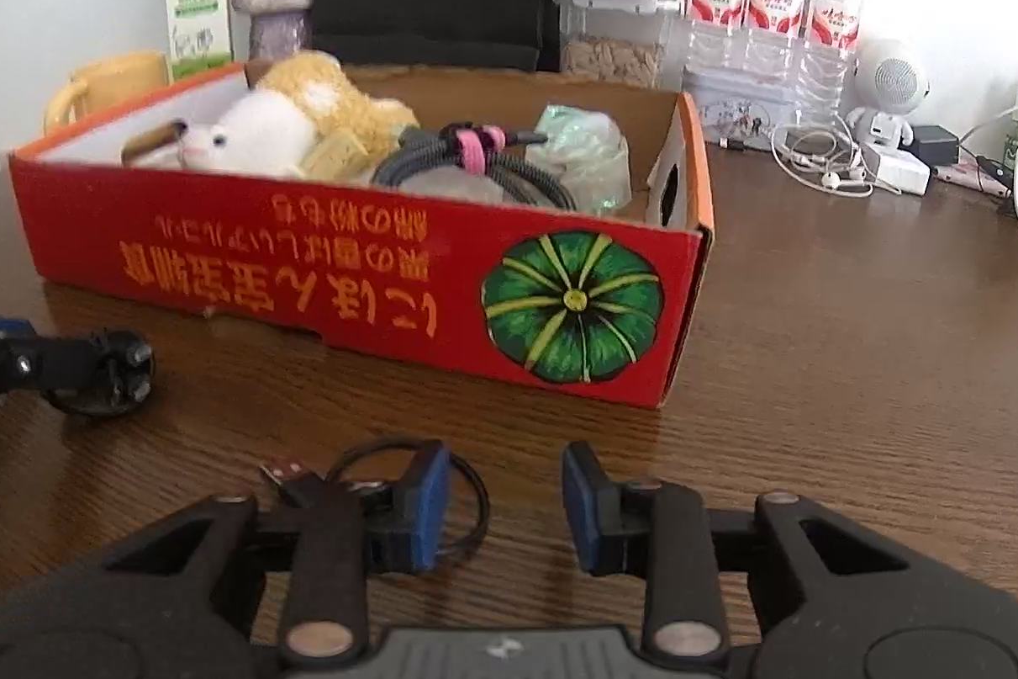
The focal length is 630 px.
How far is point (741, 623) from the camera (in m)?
0.133
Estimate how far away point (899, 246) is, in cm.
37.5
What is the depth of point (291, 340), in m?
0.244
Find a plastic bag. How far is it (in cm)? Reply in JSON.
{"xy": [587, 146], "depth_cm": 32.3}
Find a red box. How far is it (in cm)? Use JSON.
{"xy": [526, 294], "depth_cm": 20.5}
